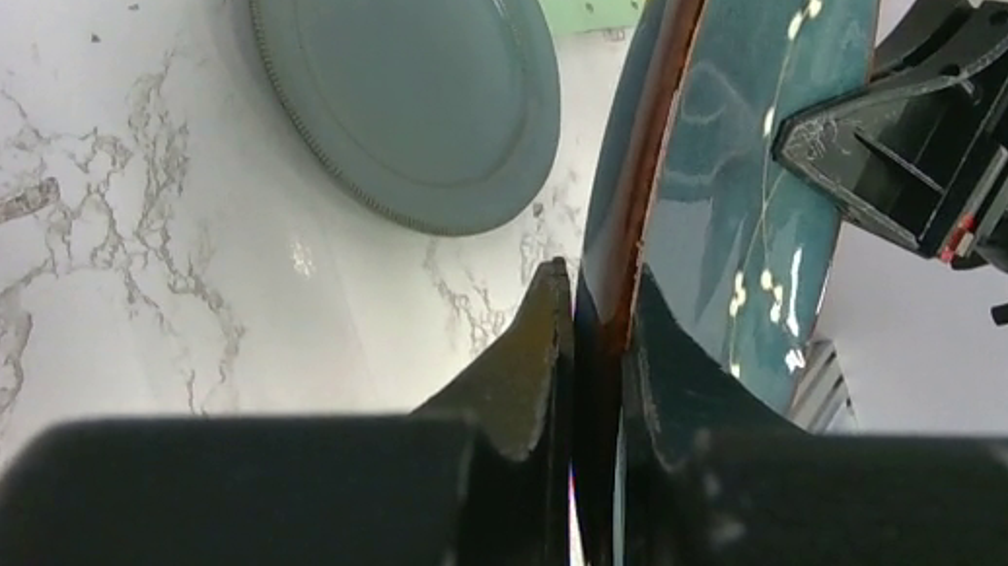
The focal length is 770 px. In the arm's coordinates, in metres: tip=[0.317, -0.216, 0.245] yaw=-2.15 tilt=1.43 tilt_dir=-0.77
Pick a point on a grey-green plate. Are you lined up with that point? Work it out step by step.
Grey-green plate: pixel (397, 16)
Going straight down, the gripper lands at: (103, 403)
Offset right in the picture ~ 0.088 m
Offset up in the picture ~ 0.222 m
Picture right, in the arm's axes = (cos(yaw), sin(yaw)) = (cos(-2.15), sin(-2.15)) = (-0.547, -0.837)
Picture up, in the arm's axes = (-sin(yaw), cos(yaw)) = (0.837, -0.547)
Move = offset right * picture right + offset up * picture up = 0.088 * (-0.547, -0.837) + 0.222 * (0.837, -0.547) = (0.138, -0.195) m
New position = tip + move = (0.317, -0.216) + (0.138, -0.195) = (0.455, -0.411) m
Distance to move = sqrt(0.138**2 + (-0.195)**2) = 0.239 m
Lined up (within 0.02 m)? 0.239 >= 0.02, so no
